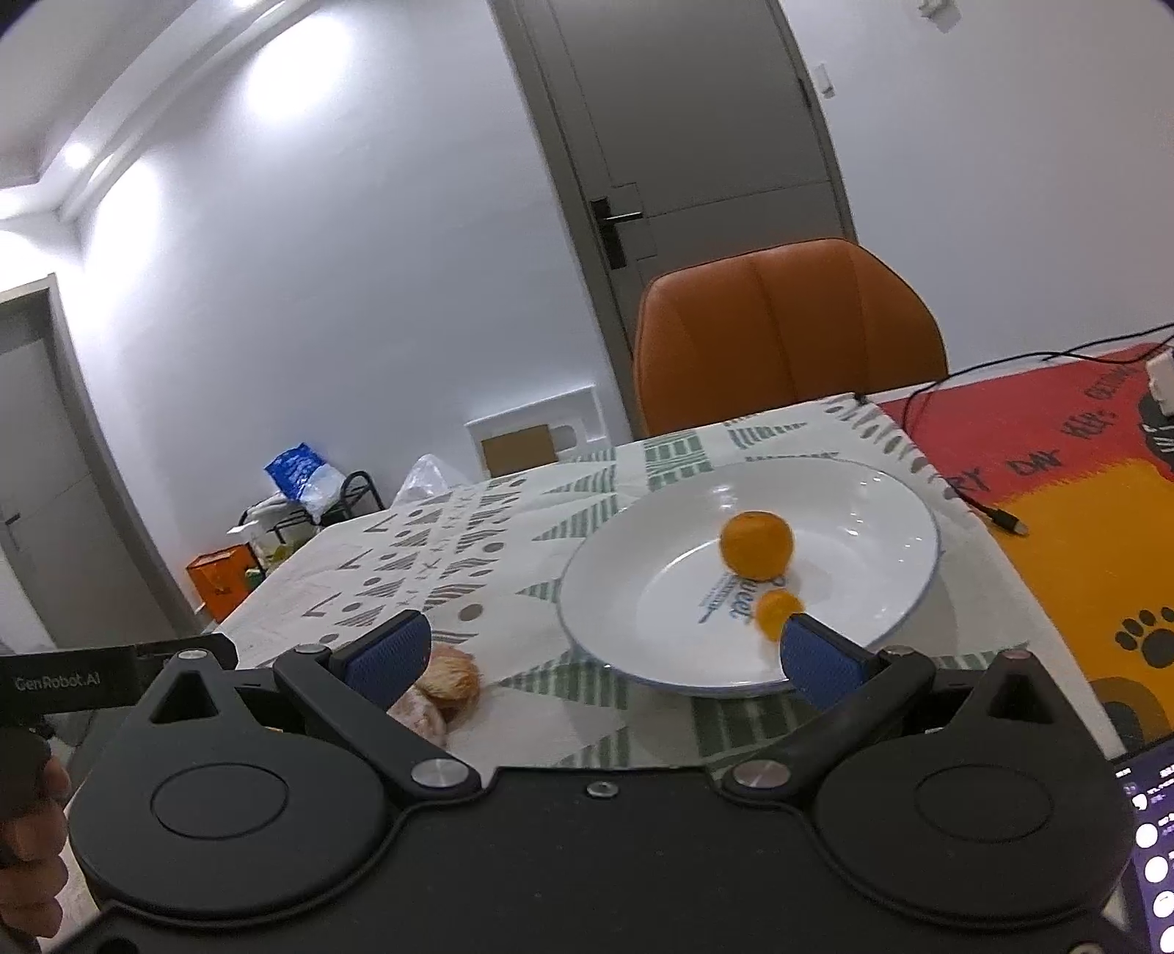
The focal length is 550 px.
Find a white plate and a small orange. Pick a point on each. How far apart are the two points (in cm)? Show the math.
White plate: at (650, 597), depth: about 32.1 cm
Small orange: at (756, 544), depth: about 29.6 cm
Gap in the image plane: about 6.6 cm
Depth gap = 32.1 - 29.6 = 2.5 cm
Distance = sqrt(gap in the image plane^2 + depth gap^2) = sqrt(6.6^2 + 2.5^2) = 7.1 cm
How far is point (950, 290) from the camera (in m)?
1.056
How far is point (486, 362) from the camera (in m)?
1.792
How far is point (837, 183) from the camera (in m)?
1.445
